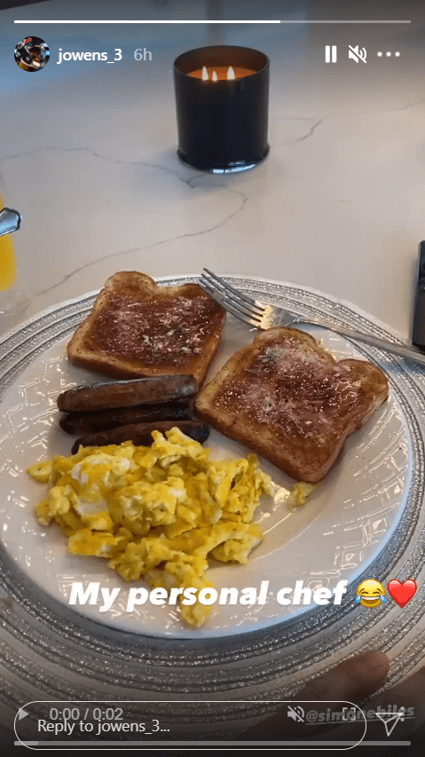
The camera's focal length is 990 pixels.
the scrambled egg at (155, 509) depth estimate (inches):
21.1
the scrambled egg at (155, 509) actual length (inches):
5.2
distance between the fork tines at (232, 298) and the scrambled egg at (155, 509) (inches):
9.0
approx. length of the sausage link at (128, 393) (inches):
3.4
